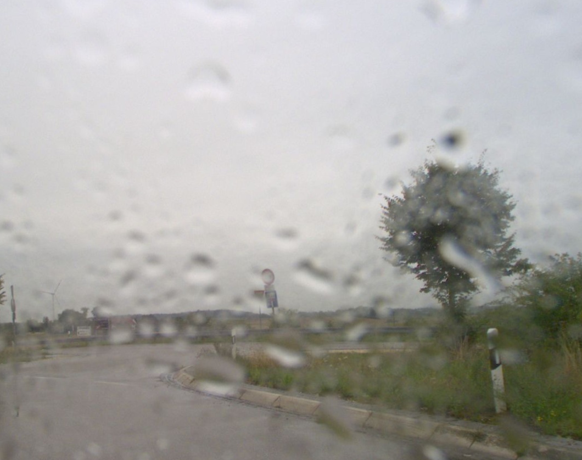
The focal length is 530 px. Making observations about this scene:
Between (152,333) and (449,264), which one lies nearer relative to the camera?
(449,264)

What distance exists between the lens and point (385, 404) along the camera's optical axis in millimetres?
7921

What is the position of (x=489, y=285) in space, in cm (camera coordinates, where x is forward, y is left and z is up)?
(1663, -523, -165)

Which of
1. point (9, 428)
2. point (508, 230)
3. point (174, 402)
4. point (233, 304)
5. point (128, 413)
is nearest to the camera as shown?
point (9, 428)

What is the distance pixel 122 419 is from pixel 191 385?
4.36 m

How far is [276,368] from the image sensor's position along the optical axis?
12091mm

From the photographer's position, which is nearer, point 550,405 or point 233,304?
point 550,405

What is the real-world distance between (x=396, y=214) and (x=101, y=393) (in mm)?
10419

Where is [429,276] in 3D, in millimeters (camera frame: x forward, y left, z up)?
(17672, -3926, -1479)

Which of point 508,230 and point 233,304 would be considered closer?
point 508,230

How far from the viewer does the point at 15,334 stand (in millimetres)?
22192

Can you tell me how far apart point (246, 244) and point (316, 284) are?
9.67 ft

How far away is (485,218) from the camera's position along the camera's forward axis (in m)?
15.7

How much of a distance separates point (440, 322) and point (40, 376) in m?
11.7

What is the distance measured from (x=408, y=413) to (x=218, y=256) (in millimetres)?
13507

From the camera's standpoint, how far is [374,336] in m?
29.3

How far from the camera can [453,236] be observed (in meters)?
16.0

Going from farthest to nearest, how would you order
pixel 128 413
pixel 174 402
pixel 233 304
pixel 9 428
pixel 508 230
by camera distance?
pixel 233 304, pixel 508 230, pixel 174 402, pixel 128 413, pixel 9 428

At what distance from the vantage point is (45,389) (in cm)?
1073

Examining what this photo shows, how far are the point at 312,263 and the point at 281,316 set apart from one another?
16.1 m

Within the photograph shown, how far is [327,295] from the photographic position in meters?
20.1

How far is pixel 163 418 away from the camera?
24.5 feet

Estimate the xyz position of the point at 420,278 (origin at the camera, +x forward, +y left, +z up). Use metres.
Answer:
(17.84, -3.71, -1.56)
